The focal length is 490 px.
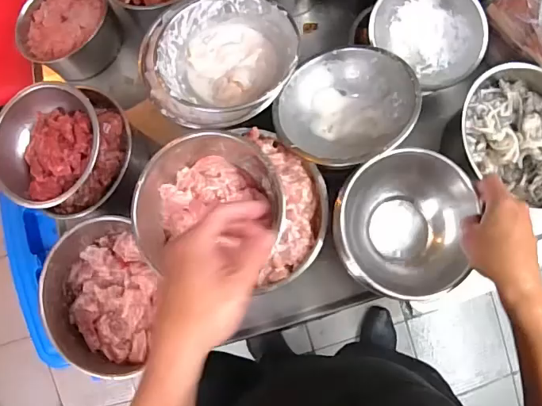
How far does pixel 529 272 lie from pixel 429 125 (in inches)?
12.84

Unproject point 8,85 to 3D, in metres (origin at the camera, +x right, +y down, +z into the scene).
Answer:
(-0.533, -0.241, 0.863)

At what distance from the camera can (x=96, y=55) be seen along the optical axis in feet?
2.373

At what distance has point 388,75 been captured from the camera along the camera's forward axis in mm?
587

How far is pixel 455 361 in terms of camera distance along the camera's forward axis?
5.031 ft

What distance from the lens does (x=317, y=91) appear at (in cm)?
61.2

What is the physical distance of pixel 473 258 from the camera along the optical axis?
478mm

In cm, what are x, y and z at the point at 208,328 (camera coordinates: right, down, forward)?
(-4.7, 9.2, 35.1)

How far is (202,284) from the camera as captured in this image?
357mm

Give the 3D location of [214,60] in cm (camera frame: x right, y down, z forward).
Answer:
(-7.5, -18.3, 60.7)

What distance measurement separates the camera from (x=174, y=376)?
1.148ft

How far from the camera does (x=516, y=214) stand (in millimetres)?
465

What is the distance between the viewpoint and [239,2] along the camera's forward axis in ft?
1.931
